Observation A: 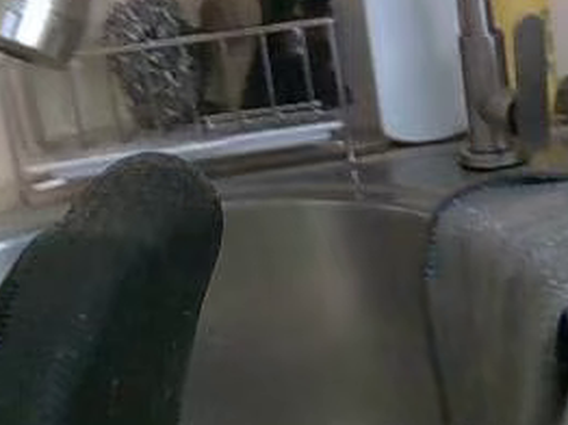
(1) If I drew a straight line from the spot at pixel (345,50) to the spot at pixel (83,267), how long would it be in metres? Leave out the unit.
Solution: 0.499
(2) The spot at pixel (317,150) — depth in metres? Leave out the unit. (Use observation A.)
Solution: 0.536
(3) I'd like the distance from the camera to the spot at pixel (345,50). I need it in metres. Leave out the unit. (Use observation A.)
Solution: 0.560
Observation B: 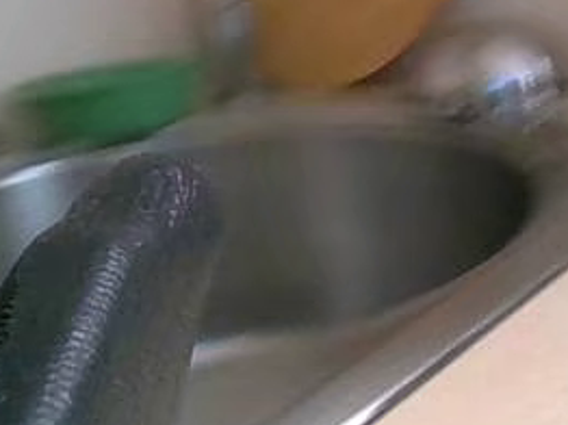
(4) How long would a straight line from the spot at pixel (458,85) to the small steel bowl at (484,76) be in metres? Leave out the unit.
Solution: 0.019
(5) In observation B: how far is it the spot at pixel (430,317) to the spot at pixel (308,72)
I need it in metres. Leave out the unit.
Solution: 0.489
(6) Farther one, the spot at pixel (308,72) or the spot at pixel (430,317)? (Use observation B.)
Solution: spot at pixel (308,72)
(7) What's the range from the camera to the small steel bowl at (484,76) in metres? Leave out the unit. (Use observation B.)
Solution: 0.576
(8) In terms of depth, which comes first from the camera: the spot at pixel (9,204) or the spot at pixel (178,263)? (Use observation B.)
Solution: spot at pixel (178,263)
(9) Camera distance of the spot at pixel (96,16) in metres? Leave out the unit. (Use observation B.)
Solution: 0.777
